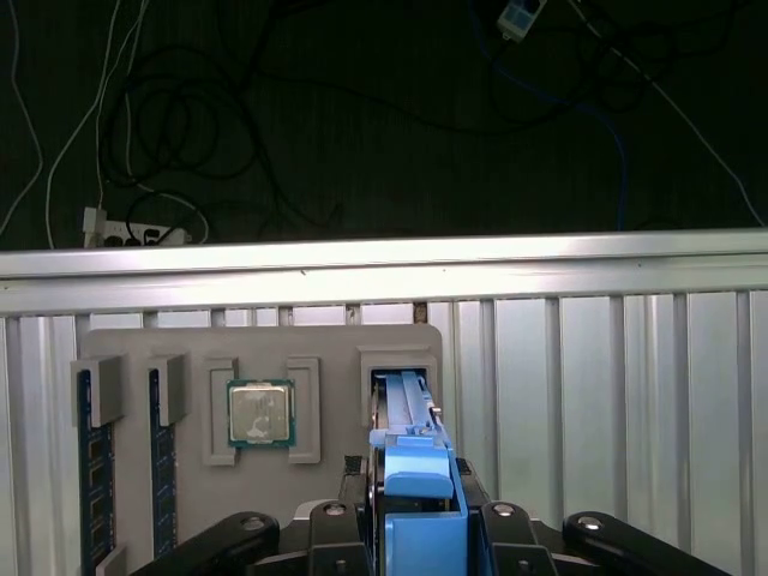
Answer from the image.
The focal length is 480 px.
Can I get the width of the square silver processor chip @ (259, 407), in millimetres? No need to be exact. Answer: About 33 mm, judging by the image.
